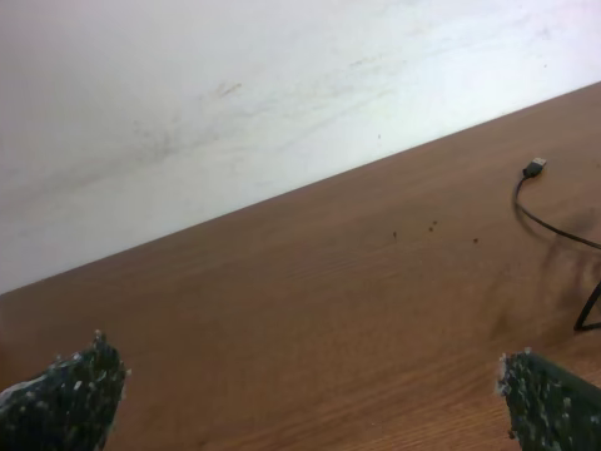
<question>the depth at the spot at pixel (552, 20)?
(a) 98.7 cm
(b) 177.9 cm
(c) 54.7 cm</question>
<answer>c</answer>
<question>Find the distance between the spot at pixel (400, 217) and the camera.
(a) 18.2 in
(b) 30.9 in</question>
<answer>a</answer>
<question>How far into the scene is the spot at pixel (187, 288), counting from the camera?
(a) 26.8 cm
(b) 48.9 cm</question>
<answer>b</answer>
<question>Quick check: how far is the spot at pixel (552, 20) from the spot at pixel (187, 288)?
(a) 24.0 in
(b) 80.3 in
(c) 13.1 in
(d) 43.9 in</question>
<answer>a</answer>
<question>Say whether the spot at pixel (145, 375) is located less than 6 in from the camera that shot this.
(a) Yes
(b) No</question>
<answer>b</answer>
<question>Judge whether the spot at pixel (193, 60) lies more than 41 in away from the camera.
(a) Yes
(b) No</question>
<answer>b</answer>
